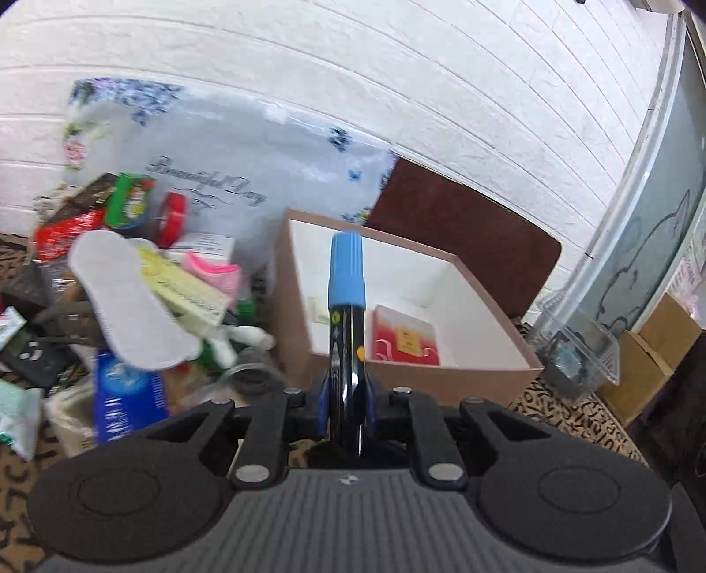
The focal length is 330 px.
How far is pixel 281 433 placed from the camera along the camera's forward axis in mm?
76

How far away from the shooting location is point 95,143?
0.305 m

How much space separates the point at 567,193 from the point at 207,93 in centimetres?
74.3

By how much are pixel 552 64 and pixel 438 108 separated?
293 mm

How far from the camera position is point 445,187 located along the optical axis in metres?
0.485

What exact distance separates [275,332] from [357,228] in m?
0.202

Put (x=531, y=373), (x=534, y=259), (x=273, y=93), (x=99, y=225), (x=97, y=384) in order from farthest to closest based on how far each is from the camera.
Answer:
(x=534, y=259), (x=273, y=93), (x=531, y=373), (x=99, y=225), (x=97, y=384)

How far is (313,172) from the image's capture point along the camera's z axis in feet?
1.379

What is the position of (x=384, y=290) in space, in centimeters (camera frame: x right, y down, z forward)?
(6.1, -1.4, 54.7)

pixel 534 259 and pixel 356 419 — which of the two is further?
pixel 534 259

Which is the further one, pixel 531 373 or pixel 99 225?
pixel 531 373

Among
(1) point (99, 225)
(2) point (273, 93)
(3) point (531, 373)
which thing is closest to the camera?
(1) point (99, 225)

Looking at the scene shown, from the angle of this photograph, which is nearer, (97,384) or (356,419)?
(356,419)

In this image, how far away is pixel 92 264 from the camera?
220 millimetres

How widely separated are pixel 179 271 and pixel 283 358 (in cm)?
14.2

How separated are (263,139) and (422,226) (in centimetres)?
28.2

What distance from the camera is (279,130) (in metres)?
0.375

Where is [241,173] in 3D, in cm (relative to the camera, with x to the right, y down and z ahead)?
(-14.1, -16.7, 39.6)

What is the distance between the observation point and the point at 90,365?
0.221m

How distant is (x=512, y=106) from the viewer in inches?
18.00

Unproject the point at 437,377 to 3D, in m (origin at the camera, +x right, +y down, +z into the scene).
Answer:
(0.078, 0.069, 0.276)

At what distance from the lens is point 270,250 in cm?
47.0

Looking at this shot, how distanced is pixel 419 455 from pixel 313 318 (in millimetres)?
385
